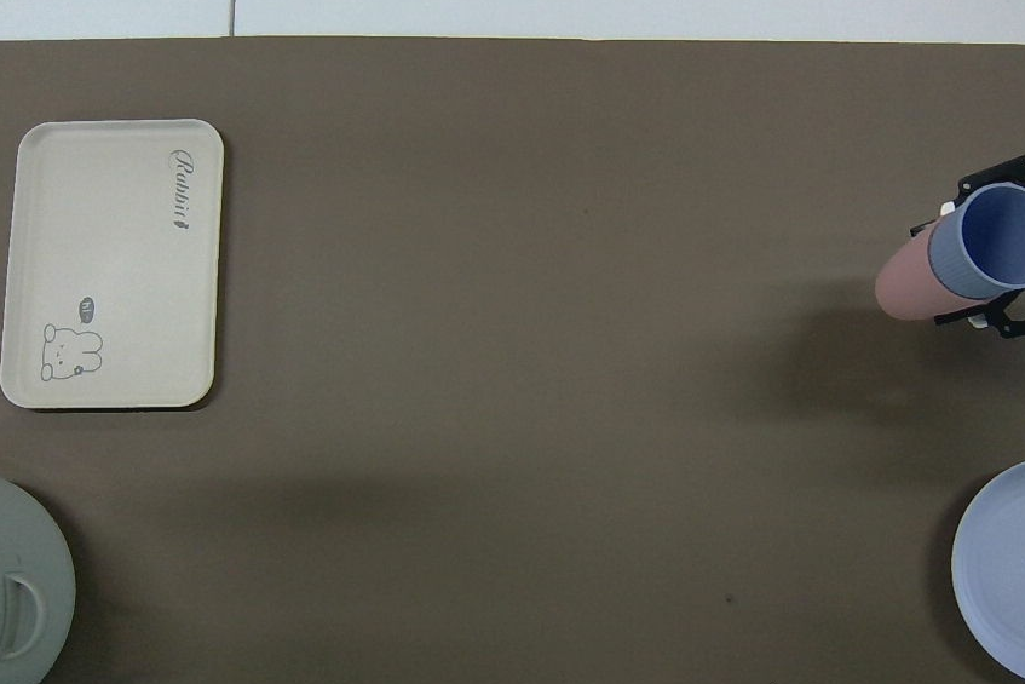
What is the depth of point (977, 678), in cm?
82.1
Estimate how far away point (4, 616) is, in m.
0.710
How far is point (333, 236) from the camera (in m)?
0.879
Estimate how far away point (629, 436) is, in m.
0.850
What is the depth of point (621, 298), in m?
0.873
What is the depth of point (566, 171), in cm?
88.4
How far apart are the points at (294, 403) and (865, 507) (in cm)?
59.6
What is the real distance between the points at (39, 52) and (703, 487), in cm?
85.5
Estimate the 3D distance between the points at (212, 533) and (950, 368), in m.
0.773
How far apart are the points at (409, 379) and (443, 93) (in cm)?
31.2
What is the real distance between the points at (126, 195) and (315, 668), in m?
0.532
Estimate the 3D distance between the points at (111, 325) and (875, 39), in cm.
86.5
